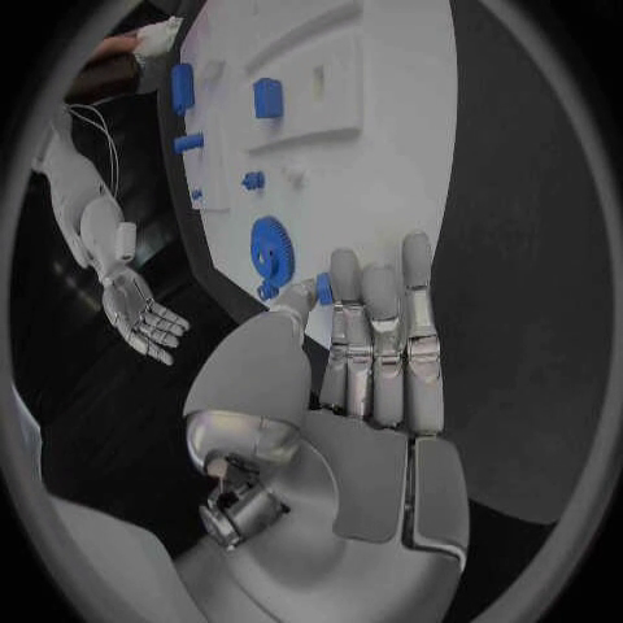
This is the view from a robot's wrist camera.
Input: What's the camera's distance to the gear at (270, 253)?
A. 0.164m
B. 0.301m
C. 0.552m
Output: A.
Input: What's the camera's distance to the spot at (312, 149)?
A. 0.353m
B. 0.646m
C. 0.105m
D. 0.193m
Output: C.
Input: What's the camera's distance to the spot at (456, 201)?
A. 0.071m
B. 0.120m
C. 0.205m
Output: A.
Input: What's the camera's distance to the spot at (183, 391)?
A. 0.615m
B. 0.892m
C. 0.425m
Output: A.
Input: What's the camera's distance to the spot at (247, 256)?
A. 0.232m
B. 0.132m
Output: A.
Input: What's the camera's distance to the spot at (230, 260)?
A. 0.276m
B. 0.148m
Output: A.
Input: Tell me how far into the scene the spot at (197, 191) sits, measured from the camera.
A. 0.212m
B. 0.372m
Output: A.
